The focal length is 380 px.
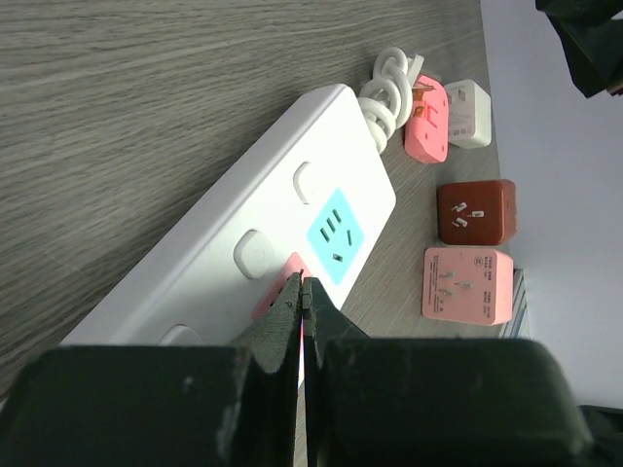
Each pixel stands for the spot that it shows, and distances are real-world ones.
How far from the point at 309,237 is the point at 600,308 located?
67.6cm

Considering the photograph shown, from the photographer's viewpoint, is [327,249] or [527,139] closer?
[327,249]

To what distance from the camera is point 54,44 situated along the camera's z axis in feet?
0.374

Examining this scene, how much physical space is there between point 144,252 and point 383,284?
179 mm

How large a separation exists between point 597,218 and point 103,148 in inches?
25.74

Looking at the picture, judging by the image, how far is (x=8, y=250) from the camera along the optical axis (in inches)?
4.15

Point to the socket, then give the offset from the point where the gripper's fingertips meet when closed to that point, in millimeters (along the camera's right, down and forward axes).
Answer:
(243,233), offset (-21, -19, -16)

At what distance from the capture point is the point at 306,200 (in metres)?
0.157

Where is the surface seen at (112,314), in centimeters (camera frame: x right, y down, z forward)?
(-5.8, 2.3, 11.0)

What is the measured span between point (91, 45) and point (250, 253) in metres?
0.085

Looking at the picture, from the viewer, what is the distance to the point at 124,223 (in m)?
0.131

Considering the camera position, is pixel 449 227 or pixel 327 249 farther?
pixel 449 227

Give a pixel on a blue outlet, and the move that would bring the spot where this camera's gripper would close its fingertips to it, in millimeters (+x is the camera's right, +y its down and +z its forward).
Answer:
[336, 236], offset (14, -18, 26)

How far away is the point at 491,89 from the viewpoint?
0.539 meters

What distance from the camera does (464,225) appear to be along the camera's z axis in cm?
33.8

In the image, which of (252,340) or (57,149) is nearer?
(252,340)

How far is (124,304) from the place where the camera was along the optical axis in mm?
111

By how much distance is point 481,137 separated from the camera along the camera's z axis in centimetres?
36.1

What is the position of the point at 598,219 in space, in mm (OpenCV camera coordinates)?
(422, -24, 558)
